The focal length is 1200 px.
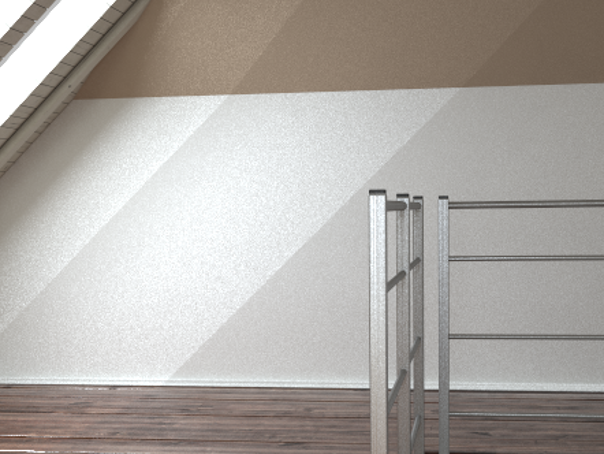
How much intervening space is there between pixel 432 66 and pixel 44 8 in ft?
5.46

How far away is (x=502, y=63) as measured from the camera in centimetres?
510

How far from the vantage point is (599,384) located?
511 centimetres

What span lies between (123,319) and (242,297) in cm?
56

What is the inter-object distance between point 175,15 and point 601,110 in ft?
6.01

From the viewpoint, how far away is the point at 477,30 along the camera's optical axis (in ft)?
16.5

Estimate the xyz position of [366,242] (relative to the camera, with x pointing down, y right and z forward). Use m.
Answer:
(0.07, 0.28, 5.25)

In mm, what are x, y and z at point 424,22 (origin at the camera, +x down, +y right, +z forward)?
(-836, 500, 5019)

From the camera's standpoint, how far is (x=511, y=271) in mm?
5166

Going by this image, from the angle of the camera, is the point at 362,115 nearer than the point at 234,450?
No

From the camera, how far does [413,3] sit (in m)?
4.97

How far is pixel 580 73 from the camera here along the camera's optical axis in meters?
5.09

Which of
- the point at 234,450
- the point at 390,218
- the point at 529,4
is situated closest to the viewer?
the point at 234,450

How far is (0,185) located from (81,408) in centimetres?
126

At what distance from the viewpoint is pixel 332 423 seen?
4397mm

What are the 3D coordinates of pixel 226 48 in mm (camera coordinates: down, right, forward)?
(-761, -327, 5192)

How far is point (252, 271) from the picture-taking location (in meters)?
5.33

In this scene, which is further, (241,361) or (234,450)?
(241,361)

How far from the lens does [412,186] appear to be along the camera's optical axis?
17.1 ft

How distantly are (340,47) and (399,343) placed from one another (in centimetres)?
234

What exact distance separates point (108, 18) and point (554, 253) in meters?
2.11

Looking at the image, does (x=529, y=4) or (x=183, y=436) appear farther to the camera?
(x=529, y=4)

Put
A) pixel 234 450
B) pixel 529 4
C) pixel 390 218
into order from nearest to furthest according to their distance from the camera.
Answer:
pixel 234 450 < pixel 529 4 < pixel 390 218
